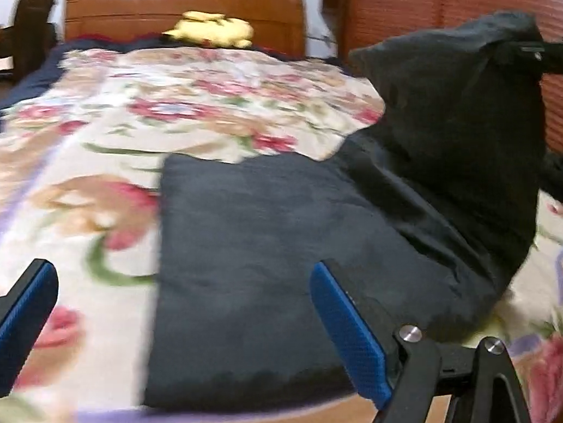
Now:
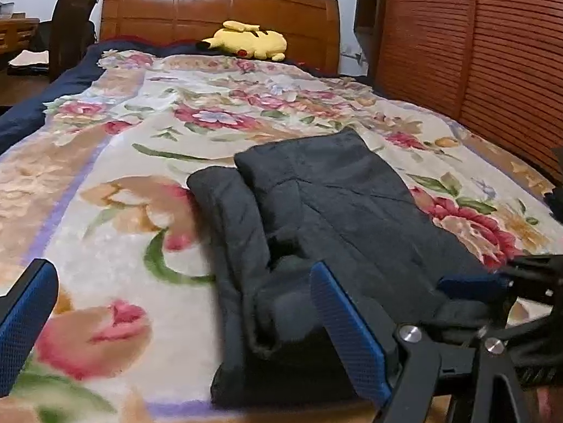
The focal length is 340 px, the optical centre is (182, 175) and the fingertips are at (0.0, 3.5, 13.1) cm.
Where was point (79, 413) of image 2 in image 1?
[12, 422]
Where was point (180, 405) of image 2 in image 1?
[108, 414]
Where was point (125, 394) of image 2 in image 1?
[57, 403]
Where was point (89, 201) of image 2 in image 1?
[35, 205]
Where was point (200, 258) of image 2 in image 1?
[143, 256]
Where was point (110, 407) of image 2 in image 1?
[42, 416]
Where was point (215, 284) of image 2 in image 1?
[157, 283]
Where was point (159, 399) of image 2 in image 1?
[89, 408]
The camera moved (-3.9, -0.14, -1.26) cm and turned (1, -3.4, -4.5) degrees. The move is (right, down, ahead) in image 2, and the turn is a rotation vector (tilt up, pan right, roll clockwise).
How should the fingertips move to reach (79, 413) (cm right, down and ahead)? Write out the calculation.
In image 1: (12, 422)
Lens distortion: too large to triangulate
Depth by eye ≈ 14.6 cm
Right of the camera ≈ -5.6 cm
Down from the camera ≈ 13.1 cm
From the fingertips = (right, down, depth) - fingertips = (-5.6, 13.1, 14.6) - (0.0, 3.5, 13.1) = (-5.6, 9.6, 1.5) cm
Would closing now pinch that exact spot? no
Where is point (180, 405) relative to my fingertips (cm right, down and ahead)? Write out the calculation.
In image 1: (108, 414)
Lens distortion: too large to triangulate
Depth by eye ≈ 15.9 cm
Right of the camera ≈ -0.1 cm
Down from the camera ≈ 13.0 cm
From the fingertips = (right, down, depth) - fingertips = (-0.1, 13.0, 15.9) - (0.0, 3.5, 13.1) = (-0.1, 9.5, 2.8) cm
Would closing now pinch that exact spot? no
